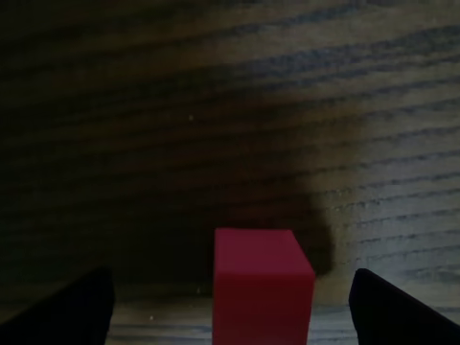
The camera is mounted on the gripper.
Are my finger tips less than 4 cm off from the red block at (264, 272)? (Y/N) Y
